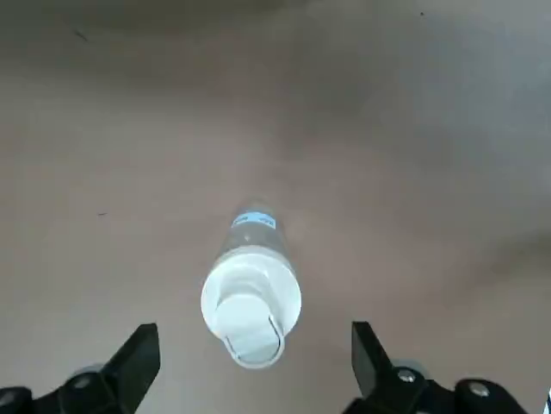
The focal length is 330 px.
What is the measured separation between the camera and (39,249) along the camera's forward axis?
40.9cm

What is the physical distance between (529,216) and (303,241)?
30.0 centimetres

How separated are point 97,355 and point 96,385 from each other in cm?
40.8

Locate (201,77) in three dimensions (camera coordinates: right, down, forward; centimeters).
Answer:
(-8.8, -15.4, 39.1)

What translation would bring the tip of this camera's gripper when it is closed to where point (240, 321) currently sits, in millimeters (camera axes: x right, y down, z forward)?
(-9, 1, 8)

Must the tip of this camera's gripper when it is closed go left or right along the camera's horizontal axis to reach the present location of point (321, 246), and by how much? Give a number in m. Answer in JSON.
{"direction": "right", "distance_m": 0.066}

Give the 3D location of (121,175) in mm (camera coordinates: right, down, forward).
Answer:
(-187, -40, 402)

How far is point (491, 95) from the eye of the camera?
0.411m

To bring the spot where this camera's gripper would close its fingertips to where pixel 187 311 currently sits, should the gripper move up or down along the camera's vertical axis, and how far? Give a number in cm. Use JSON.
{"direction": "down", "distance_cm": 7.9}

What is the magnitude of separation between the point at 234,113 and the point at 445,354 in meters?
0.427

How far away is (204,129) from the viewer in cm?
40.0

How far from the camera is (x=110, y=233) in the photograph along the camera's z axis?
1.349 ft

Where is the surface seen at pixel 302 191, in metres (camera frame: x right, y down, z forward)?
(0.032, -0.021, 0.416)

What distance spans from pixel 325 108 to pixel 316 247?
173mm

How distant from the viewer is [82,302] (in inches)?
16.59

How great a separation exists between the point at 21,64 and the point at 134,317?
0.328 meters

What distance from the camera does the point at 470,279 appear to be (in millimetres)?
444

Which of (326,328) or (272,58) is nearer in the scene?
(272,58)

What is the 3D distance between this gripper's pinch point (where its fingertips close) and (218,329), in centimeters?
2.3

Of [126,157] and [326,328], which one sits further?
[326,328]

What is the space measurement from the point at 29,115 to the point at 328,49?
1.181ft

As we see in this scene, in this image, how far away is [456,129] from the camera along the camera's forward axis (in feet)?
1.362

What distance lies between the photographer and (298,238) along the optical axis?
424 mm

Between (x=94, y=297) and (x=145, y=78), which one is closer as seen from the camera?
(x=145, y=78)

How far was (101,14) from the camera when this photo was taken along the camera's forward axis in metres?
0.376
